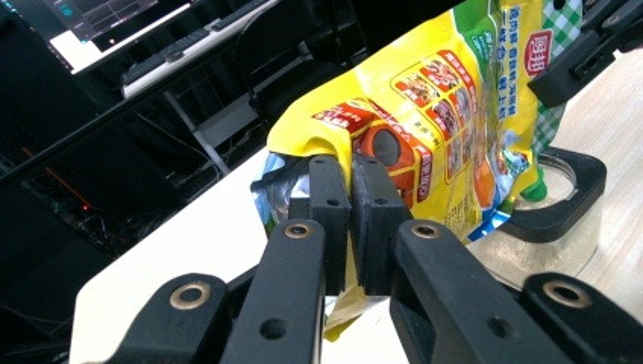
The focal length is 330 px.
Q: What's the distance to the surface at (169, 67) from the camera position?
A: From the viewpoint of this photo, the surface at (169, 67) is 128.2cm away.
Q: What's the distance to the packet near (423, 114) from the camera position?
A: From the viewpoint of this photo, the packet near (423, 114) is 14.3cm away.
Q: What's the distance to the surface at (72, 319) from the camera position?
A: From the viewpoint of this photo, the surface at (72, 319) is 132.1cm away.
